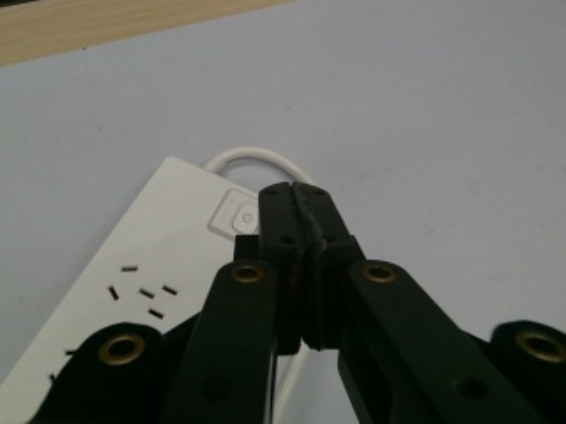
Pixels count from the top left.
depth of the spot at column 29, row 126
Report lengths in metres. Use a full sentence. From where the picture was taken, the spot at column 29, row 126 is about 0.245 metres away.
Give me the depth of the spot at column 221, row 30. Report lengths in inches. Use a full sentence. Along the camera's viewing axis, the spot at column 221, row 30 is 12.2 inches out.
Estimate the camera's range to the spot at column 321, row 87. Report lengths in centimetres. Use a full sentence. Relative to the camera, the spot at column 321, row 87 sits at a depth of 29.3 centimetres.
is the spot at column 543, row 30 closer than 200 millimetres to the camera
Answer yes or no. No.
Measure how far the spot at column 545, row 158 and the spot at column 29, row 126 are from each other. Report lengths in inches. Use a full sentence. The segment joining the spot at column 545, row 158 and the spot at column 29, row 126 has a length of 14.3 inches.
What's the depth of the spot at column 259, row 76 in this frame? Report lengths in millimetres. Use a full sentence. Looking through the camera, the spot at column 259, row 76 is about 290 millimetres away.
